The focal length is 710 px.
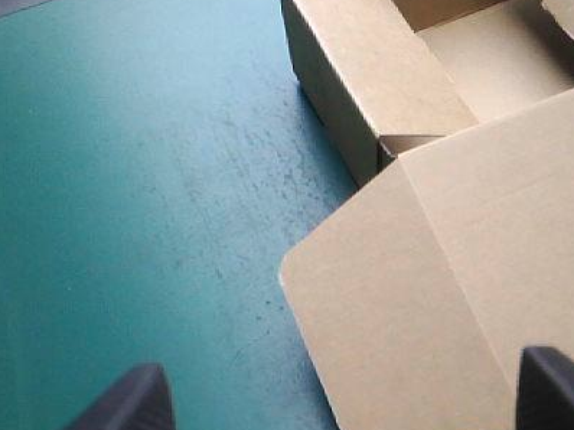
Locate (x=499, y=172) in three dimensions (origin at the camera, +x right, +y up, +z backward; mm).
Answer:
(120, 24, -397)

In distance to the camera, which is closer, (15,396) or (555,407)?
(555,407)

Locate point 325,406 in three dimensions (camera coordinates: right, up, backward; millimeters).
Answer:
(25, -122, -455)

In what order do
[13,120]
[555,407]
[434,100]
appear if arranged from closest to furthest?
[555,407] < [434,100] < [13,120]

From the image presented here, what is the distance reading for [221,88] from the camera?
636mm

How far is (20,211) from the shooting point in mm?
587

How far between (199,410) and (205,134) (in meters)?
0.240

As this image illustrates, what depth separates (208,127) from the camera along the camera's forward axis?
24.08 inches

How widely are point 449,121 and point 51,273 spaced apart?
0.313 m

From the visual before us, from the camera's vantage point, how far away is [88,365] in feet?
1.631

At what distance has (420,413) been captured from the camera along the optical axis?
39.1cm

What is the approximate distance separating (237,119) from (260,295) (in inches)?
6.89

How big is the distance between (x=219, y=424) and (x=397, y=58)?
0.286m

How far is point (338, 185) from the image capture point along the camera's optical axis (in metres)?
0.555

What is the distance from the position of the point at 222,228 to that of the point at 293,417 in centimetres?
16.0

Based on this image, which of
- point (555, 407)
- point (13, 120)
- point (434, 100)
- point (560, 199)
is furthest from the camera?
point (13, 120)

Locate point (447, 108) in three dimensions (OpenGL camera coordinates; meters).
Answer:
(0.115, 0.076, -0.505)

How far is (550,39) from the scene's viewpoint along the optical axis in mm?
610

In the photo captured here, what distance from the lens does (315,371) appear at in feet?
1.537

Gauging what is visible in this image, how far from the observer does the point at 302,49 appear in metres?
0.550

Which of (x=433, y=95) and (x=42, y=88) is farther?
(x=42, y=88)

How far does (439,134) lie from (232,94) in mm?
222

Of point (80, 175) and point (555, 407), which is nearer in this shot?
point (555, 407)
